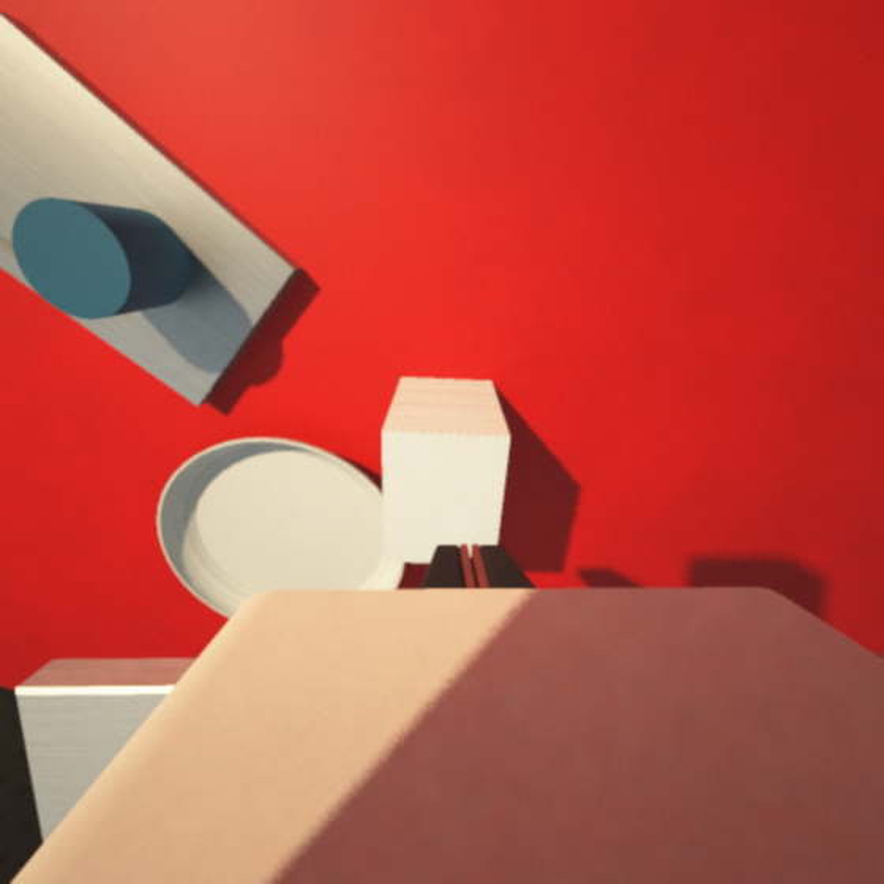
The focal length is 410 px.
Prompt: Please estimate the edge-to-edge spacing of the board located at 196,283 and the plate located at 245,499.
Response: 0.020m

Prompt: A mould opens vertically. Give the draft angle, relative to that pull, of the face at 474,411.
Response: 0 degrees

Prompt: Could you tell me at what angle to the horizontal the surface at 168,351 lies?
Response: 0 degrees

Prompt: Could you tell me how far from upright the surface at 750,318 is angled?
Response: 90 degrees

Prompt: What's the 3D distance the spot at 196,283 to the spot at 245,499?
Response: 0.113m

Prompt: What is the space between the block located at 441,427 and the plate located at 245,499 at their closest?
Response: 0.007m

